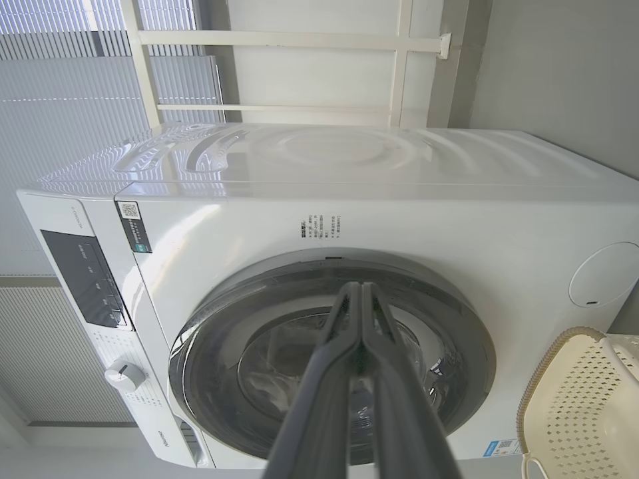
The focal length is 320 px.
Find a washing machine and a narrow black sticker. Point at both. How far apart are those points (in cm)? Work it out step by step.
Washing machine: pixel (210, 227), depth ≈ 37.1 cm
Narrow black sticker: pixel (128, 207), depth ≈ 35.8 cm
Offset across the image ≈ 9.2 cm
Depth offset = 37.1 - 35.8 = 1.3 cm
Total distance = √(offset across the image² + depth offset²) = √(9.2² + 1.3²) = 9.3 cm
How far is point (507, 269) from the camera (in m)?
0.412
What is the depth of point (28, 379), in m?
1.664
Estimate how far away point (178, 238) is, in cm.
37.9
